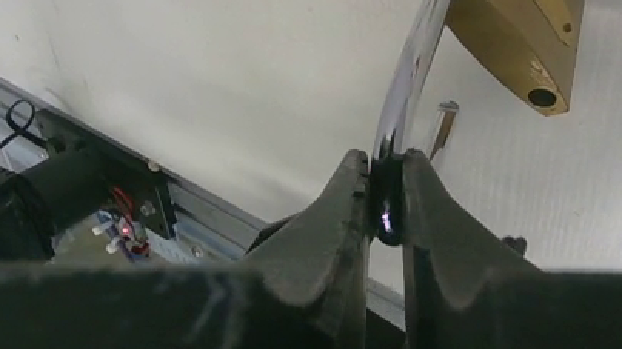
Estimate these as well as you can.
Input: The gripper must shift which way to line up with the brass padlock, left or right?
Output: right
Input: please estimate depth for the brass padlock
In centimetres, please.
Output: 16.5
